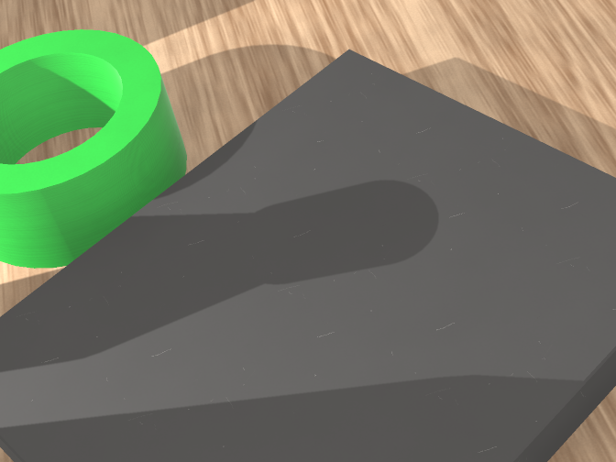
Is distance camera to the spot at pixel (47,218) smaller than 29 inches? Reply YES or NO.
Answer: YES
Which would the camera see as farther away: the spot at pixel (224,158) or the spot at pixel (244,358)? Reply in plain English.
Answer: The spot at pixel (224,158) is the more distant one.
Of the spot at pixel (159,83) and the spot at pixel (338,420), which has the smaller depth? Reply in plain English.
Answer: It looks like the spot at pixel (338,420) is nearer.
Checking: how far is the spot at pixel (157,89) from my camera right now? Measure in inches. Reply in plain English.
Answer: Maybe 18.4 inches.
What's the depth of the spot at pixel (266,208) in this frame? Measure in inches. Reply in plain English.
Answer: About 17.2 inches from the camera.
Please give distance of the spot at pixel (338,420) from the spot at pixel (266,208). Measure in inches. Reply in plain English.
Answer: My estimate is 4.3 inches.
